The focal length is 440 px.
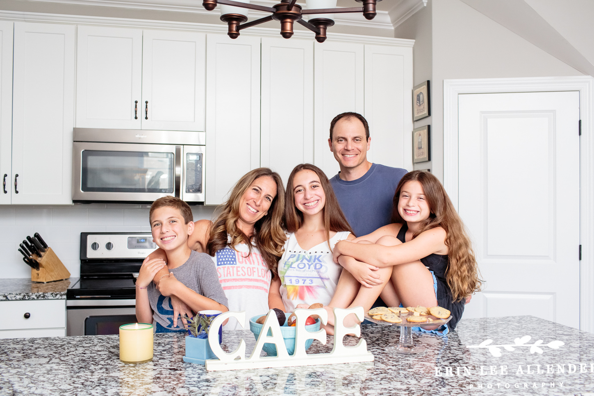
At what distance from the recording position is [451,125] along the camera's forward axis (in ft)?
9.43

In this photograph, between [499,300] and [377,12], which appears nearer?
[499,300]

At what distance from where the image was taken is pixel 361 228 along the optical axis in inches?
85.4

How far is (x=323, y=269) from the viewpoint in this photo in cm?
167

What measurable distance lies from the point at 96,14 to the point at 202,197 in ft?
4.96

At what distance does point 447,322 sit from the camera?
139 cm

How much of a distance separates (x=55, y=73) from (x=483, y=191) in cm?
279

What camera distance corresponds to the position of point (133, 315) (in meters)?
2.55

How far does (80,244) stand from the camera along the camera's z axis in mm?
3047

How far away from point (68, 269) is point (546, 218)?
315 cm

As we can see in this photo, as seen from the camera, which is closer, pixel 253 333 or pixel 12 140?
pixel 253 333

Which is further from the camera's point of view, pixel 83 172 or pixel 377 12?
pixel 377 12

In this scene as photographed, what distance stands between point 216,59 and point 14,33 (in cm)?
123

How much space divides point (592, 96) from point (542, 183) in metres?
0.60

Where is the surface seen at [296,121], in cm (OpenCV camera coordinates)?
(0, -52, 299)

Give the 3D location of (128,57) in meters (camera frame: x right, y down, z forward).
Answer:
(-1.07, -0.89, 2.81)

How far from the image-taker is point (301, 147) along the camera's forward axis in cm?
299

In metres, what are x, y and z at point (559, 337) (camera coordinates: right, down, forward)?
(0.73, 0.39, 1.23)

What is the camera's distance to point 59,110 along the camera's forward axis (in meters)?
2.75

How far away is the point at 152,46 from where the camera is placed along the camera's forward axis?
2836 mm

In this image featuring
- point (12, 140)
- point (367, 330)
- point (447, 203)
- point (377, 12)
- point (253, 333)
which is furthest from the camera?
point (377, 12)

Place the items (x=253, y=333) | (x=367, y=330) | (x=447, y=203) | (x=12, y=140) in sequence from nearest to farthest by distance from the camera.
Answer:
1. (x=253, y=333)
2. (x=367, y=330)
3. (x=447, y=203)
4. (x=12, y=140)

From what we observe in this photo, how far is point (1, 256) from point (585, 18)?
401cm
